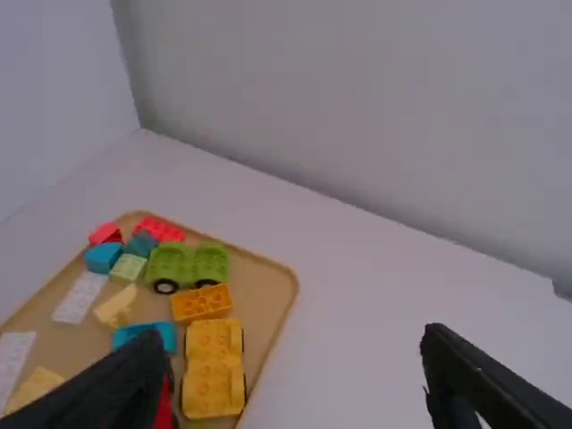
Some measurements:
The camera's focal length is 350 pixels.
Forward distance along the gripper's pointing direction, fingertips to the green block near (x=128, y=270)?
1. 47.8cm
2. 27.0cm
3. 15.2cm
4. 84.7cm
2. 27.0cm
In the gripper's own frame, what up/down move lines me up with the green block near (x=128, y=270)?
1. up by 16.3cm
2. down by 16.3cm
2. down by 16.3cm
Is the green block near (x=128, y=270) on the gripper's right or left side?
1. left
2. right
1. left
